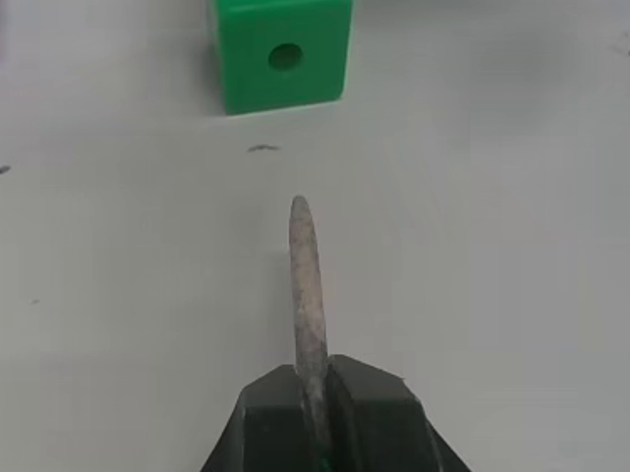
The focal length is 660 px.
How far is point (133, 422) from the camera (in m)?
0.118
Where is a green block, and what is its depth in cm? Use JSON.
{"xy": [278, 15], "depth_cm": 13.7}
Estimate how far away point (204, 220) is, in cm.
14.1
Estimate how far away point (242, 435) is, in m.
0.074
